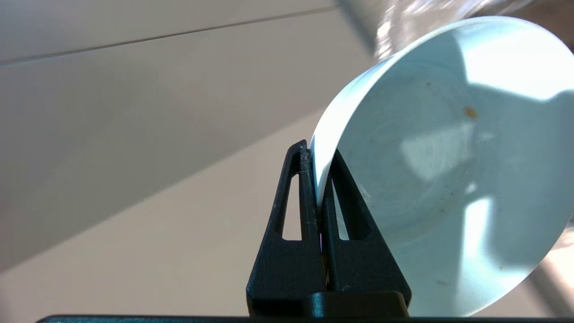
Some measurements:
- Using depth, how far is point (163, 83) from the small round pale-blue dish near (449, 179) in m? No need to be exact. Number only.
= 0.39
- What distance is the small round pale-blue dish near (449, 179) from the camera at in m? No need to be exact. Number only.
= 0.21
- Which one is closer to the lens, point (484, 96) or point (230, 207), in this image?
= point (484, 96)
- Estimate the distance from the camera to point (33, 287). (Unit: m) No need to be exact. Number only.
= 0.29
- From this vantage point, how far off is point (163, 83) in m? No need to be exact. Number only.
= 0.42
- How far does point (400, 90) lie from the point of view of this shot in m? No need to be exact. Number only.
= 0.17
- Estimate the real-world distance between point (246, 122) and point (33, 287). (Unit: m) No need to be exact. Number only.
= 0.31
